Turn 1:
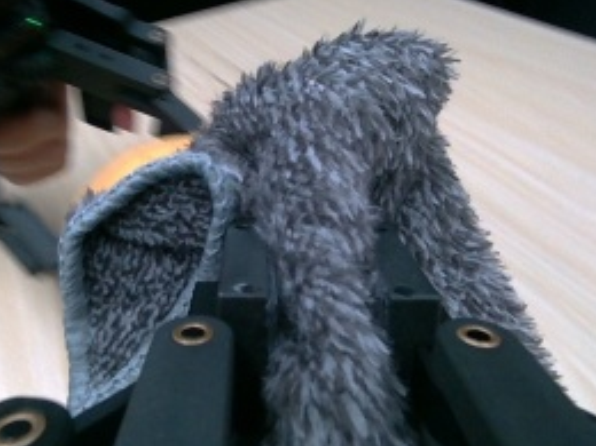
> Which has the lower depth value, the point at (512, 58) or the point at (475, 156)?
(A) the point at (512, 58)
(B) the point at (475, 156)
(B) the point at (475, 156)
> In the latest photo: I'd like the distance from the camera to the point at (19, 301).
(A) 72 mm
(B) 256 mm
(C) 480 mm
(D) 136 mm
(B) 256 mm
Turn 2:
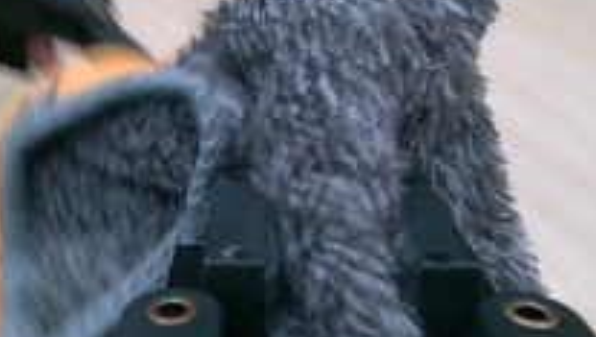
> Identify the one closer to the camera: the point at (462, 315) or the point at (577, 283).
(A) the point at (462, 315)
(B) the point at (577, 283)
(A) the point at (462, 315)
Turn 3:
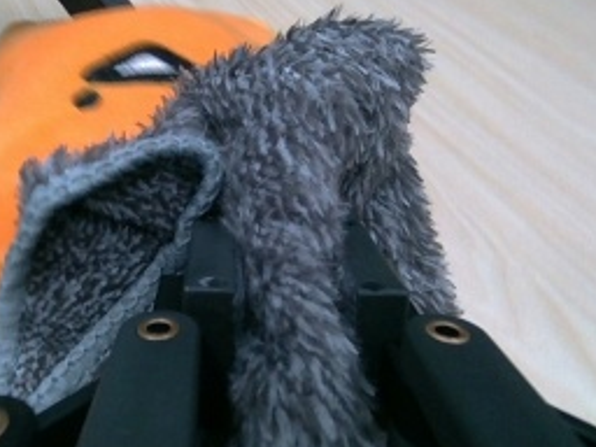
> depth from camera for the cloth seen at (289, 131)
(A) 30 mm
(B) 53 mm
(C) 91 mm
(C) 91 mm
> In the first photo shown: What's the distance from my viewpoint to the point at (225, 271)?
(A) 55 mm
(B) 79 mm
(B) 79 mm
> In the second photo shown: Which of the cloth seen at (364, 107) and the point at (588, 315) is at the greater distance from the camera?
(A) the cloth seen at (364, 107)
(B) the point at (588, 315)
(B) the point at (588, 315)
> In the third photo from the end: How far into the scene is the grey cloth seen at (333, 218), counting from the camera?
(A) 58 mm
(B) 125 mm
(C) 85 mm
(C) 85 mm
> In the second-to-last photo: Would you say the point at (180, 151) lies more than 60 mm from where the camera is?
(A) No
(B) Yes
(B) Yes
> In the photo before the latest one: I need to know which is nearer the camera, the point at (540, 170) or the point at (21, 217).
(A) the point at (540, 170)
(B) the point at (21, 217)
(B) the point at (21, 217)
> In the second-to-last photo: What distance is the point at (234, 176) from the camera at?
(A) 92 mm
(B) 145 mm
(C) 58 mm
(A) 92 mm
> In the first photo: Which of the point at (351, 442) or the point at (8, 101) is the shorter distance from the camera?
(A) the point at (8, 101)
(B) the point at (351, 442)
(B) the point at (351, 442)
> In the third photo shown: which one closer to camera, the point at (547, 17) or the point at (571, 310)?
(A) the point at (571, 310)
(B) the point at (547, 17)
(A) the point at (571, 310)
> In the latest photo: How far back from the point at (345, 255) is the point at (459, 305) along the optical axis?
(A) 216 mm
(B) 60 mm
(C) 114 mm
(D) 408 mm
(C) 114 mm
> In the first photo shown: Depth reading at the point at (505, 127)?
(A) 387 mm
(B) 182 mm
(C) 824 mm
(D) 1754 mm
(A) 387 mm
